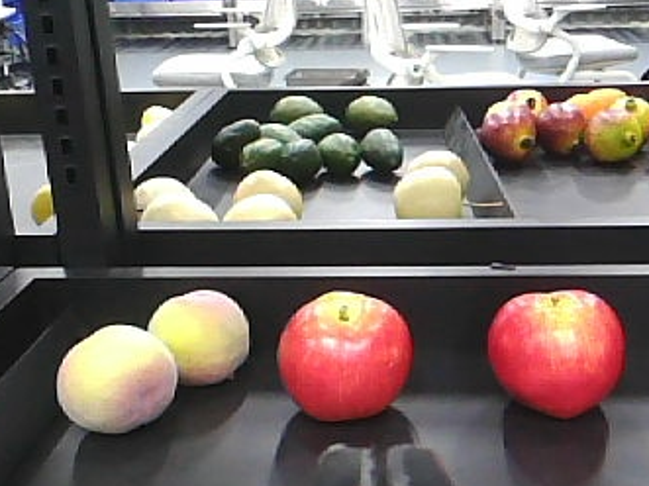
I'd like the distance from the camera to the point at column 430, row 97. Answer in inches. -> 60.7in
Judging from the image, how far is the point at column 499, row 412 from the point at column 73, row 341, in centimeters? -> 35.7cm
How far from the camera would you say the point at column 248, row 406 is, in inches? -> 29.1in
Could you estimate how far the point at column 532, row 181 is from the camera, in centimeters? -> 126.3cm
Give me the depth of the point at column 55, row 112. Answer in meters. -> 0.810m
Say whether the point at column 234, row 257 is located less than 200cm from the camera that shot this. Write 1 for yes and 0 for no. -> 1
